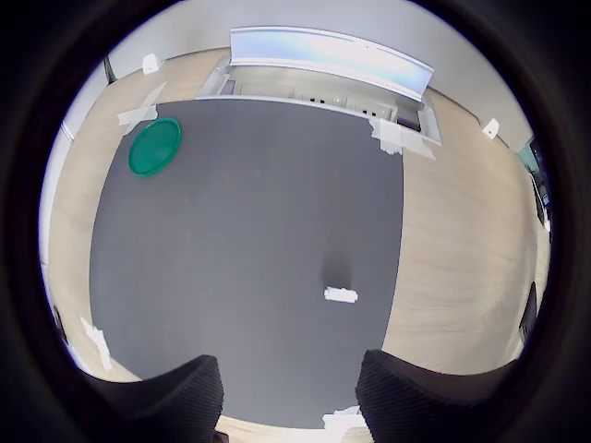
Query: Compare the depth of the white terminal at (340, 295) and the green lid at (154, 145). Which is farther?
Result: The green lid.
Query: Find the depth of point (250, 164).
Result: About 26.5 cm.
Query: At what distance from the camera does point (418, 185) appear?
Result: About 27.4 cm.
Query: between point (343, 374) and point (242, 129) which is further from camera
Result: Point (242, 129).
